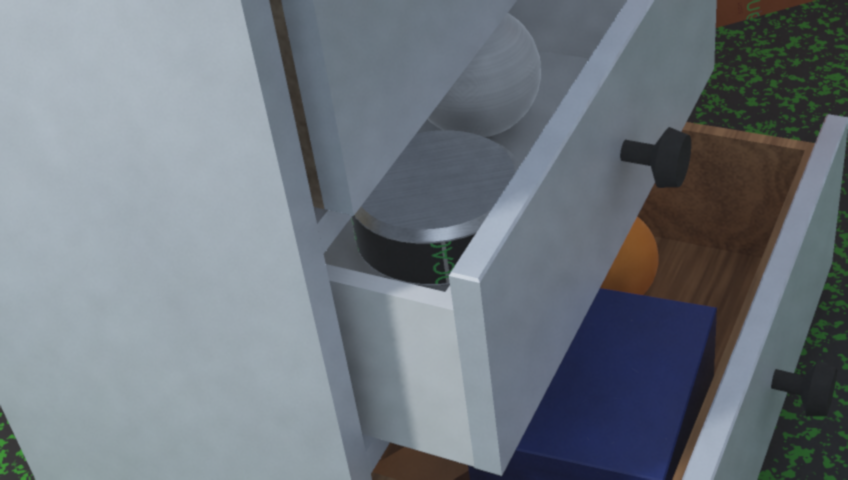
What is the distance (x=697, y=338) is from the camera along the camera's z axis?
62.1cm

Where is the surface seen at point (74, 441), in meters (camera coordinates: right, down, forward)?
(-0.167, 0.096, 0.621)

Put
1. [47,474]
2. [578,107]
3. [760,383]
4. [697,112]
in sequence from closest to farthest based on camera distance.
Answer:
1. [578,107]
2. [760,383]
3. [47,474]
4. [697,112]

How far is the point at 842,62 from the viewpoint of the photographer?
96.5cm

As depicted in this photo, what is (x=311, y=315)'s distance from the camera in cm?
47.7

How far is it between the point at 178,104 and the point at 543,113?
31.6cm

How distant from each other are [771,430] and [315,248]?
31.7 cm

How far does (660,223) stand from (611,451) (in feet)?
0.855

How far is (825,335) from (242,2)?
18.89 inches

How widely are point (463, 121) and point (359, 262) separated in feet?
0.310

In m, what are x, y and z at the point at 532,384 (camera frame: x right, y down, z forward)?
(0.045, 0.060, 0.538)

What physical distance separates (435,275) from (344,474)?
11.3 cm

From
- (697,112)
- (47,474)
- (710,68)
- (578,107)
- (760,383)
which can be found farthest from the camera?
(697,112)

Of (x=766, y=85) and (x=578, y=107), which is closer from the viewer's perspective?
(x=578, y=107)

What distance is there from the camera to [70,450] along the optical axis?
0.629 metres

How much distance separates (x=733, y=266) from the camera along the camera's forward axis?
78.4cm

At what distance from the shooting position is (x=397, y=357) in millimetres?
509

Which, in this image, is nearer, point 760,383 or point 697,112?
point 760,383

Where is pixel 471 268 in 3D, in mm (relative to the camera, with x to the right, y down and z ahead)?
(17, 10, 463)

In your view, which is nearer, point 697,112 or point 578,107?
point 578,107

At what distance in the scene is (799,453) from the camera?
2.273 feet

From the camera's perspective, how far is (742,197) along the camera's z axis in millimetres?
765

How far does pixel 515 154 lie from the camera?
27.05 inches
